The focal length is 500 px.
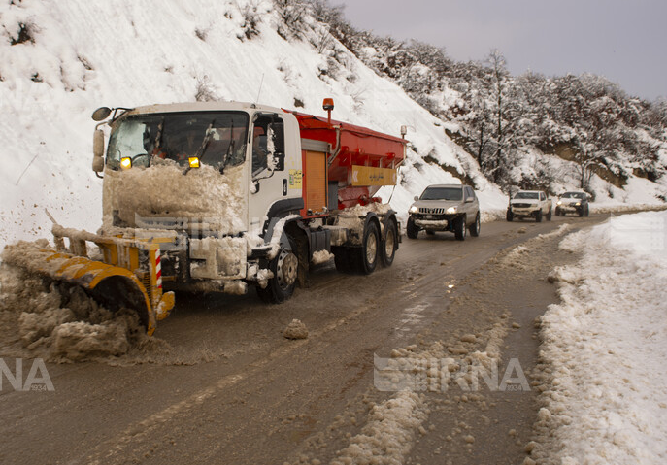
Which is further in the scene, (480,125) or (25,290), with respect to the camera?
(480,125)

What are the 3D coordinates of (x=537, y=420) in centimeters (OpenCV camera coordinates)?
(152, 142, 399)

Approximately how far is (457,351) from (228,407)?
262 centimetres

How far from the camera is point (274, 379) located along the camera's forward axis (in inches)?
185

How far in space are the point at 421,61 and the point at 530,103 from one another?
10681mm

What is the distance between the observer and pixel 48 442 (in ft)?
11.2

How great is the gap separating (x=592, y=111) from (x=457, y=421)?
64075 millimetres

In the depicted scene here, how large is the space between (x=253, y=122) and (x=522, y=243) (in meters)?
11.8

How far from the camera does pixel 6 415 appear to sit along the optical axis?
3744 mm

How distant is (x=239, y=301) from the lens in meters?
7.67

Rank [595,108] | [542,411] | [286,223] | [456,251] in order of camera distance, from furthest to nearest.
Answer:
[595,108] > [456,251] > [286,223] > [542,411]

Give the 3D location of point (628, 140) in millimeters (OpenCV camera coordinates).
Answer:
(33306, -10579, 59777)

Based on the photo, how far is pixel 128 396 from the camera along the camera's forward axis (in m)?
4.17

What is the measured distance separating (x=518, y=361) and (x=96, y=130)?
6103 millimetres

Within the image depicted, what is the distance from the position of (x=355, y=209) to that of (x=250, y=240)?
14.5 feet

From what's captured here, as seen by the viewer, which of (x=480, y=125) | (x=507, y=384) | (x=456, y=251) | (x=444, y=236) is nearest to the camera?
(x=507, y=384)

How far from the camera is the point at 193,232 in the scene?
20.7ft

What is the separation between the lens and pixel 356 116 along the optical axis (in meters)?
27.0

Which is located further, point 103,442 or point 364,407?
point 364,407

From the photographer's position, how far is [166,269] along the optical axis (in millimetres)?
6173

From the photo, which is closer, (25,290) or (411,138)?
(25,290)

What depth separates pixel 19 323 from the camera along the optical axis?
17.7 ft

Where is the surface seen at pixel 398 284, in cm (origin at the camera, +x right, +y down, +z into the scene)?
(118, 96, 944)
